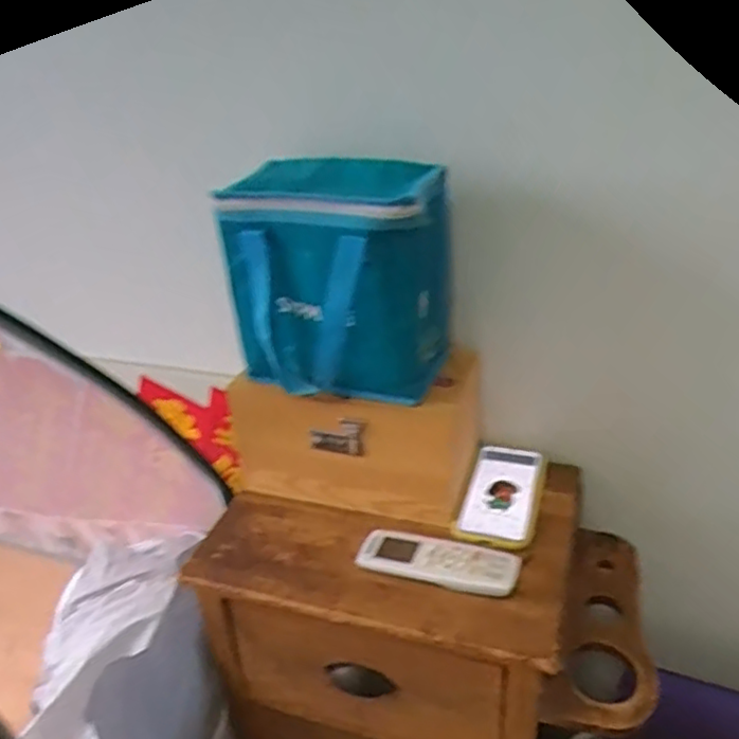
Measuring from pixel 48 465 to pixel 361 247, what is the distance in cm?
86.9

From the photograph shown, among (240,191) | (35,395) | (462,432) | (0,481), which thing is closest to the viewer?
(240,191)

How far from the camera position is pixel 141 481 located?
3.795 ft

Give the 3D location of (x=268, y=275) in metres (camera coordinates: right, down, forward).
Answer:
(-0.102, -0.094, 0.690)

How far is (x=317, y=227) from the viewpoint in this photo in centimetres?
63.9

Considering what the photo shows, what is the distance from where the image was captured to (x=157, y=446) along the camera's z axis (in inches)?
43.01

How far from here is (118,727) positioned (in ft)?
2.489

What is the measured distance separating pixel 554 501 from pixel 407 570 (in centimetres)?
20.0

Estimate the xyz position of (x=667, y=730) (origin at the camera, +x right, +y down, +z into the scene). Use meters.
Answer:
(0.376, 0.455, 0.863)

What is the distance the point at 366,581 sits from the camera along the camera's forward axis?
70.3 centimetres

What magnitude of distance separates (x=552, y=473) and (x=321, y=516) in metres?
0.280

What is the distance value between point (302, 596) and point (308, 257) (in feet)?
1.111

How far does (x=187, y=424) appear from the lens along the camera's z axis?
1.039 m

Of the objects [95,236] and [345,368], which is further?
[345,368]

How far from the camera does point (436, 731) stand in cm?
75.8

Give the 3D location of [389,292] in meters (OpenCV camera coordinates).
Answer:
(0.019, -0.076, 0.675)

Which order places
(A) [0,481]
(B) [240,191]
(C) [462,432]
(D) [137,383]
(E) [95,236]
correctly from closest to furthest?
(E) [95,236], (B) [240,191], (C) [462,432], (D) [137,383], (A) [0,481]

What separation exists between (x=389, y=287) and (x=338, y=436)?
0.181 metres

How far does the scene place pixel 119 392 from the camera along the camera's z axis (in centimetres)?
97.0

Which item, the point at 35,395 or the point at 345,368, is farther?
the point at 35,395

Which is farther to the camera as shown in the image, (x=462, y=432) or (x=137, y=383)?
(x=137, y=383)

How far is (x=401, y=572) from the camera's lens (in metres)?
0.696

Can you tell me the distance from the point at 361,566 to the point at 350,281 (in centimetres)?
29.9
